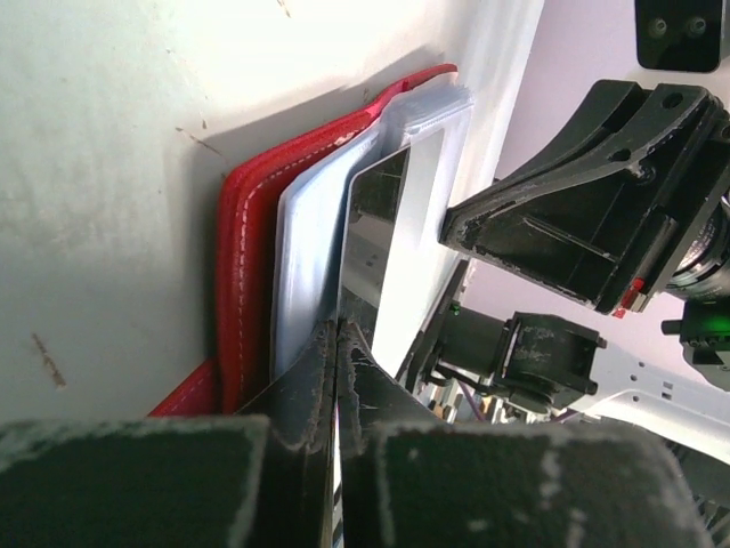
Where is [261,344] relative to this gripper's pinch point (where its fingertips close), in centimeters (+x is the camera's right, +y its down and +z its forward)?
(-1.4, -0.3, -4.3)

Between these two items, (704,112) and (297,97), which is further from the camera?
(704,112)

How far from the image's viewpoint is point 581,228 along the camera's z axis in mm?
218

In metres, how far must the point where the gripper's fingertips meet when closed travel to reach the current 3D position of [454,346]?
0.364

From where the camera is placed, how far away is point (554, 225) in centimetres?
21.4

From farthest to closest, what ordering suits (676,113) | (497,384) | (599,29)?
(599,29) → (497,384) → (676,113)

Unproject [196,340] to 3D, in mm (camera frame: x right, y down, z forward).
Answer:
(-33, 13, 94)

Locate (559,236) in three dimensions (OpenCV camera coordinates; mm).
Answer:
(84, -16, 216)

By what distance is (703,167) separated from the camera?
0.704 feet

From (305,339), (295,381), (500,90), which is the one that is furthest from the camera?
(500,90)

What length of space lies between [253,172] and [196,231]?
1.4 cm

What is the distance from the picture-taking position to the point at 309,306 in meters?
0.116

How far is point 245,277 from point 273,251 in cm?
1.0

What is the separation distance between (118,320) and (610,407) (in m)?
0.473

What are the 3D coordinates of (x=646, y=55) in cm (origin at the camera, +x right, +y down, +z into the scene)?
(14.1, -11.0, 25.1)

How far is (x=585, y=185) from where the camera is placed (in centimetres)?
21.4

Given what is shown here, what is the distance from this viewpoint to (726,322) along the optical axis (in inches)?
11.43

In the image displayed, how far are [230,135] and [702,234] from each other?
0.797 feet

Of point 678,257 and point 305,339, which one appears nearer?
point 305,339

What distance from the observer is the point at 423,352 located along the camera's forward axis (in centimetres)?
45.7

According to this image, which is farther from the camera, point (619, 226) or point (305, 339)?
point (619, 226)

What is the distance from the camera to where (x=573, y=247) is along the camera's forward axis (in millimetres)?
219

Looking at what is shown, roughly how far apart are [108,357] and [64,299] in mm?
15

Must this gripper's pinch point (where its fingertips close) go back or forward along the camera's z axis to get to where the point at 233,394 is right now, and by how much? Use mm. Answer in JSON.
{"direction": "back", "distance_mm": 43}

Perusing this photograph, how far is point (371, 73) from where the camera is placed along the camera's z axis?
0.445 ft

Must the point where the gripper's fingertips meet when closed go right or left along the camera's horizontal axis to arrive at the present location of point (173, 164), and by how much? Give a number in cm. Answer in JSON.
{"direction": "left", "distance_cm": 2.0}

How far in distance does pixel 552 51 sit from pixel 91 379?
689mm
